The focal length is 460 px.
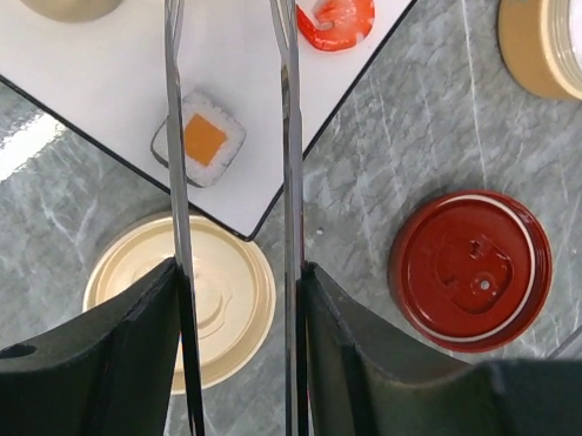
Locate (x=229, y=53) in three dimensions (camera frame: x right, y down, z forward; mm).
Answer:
(-35, -94, 259)

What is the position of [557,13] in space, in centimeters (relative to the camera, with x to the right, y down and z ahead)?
(16.1, -12.4, 28.6)

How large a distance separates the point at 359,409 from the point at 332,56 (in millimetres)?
246

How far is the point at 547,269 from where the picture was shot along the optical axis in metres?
0.34

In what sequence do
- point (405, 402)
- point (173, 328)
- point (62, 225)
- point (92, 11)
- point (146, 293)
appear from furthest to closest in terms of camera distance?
1. point (62, 225)
2. point (92, 11)
3. point (173, 328)
4. point (146, 293)
5. point (405, 402)

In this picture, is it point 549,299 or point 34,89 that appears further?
point 549,299

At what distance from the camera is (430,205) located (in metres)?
0.33

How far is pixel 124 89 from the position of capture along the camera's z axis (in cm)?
24.1

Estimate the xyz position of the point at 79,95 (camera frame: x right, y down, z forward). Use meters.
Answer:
(-0.110, -0.064, 0.232)

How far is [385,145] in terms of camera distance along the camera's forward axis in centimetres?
32.2

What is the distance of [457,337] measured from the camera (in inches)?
13.68

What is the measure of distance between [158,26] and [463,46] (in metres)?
0.21

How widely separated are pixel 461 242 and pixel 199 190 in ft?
0.65

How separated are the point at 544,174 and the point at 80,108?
0.35m

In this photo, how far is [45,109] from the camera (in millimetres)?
226

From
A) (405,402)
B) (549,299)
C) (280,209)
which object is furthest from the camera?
(549,299)

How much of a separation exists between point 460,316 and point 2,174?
1.039 feet

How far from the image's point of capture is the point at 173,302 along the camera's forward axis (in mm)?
129

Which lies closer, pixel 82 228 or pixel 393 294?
pixel 82 228

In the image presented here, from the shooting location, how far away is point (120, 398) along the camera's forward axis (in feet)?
0.27

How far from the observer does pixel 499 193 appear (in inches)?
13.22

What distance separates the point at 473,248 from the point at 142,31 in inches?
10.54

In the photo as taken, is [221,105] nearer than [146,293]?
No
